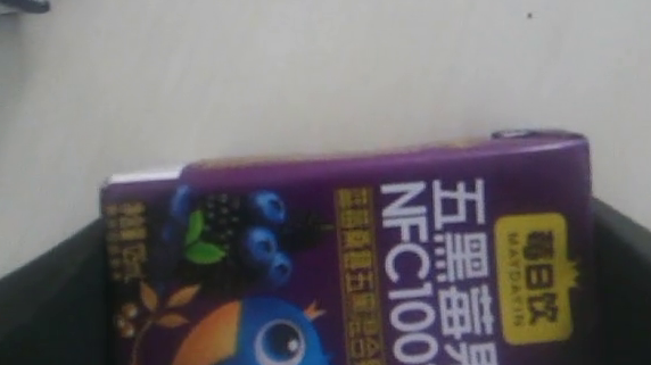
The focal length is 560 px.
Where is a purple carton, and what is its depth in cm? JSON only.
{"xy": [410, 284], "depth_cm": 8.5}
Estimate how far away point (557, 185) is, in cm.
9.5
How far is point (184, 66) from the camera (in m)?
0.131
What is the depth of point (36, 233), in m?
0.129
